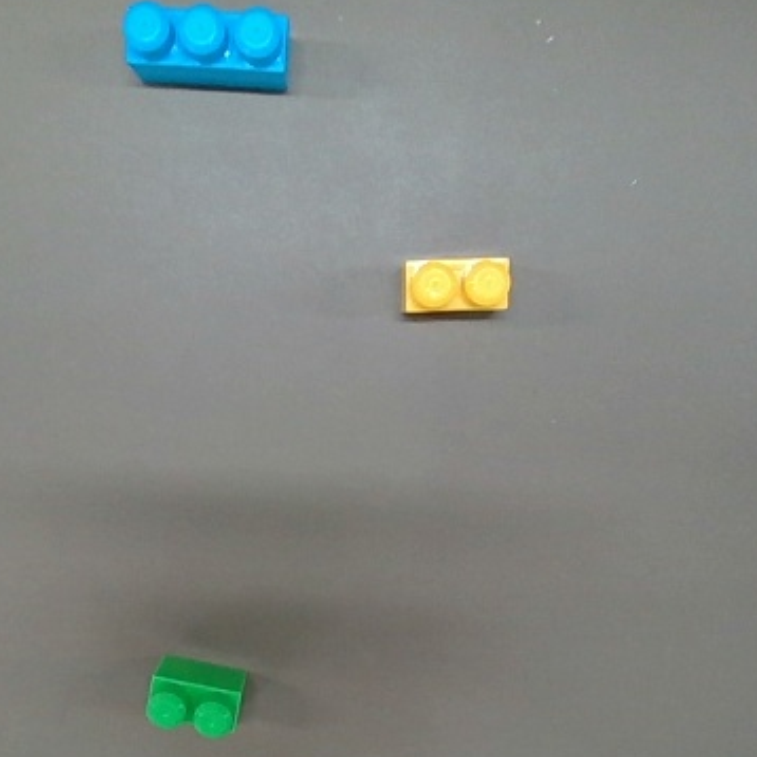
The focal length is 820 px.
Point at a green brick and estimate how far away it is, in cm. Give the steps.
Location: (197, 692)
Edge pixels: (152, 687), (240, 707)
Size in pixels = √((240 - 152)² + (707 - 687)²) = 90 px
True size ≈ 6.2 cm
Distance = focal length · true size / size in pixels = 820 · 6.2 / 90 = 56.5 cm
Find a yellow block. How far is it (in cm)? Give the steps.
Location: (440, 284)
Edge pixels: (404, 287), (509, 284)
Size in pixels = √((509 - 404)² + (287 - 284)²) = 105 px
True size ≈ 6.2 cm
Distance = focal length · true size / size in pixels = 820 · 6.2 / 105 = 48.4 cm
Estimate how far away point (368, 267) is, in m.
0.530
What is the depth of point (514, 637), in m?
0.578
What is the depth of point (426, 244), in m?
0.526
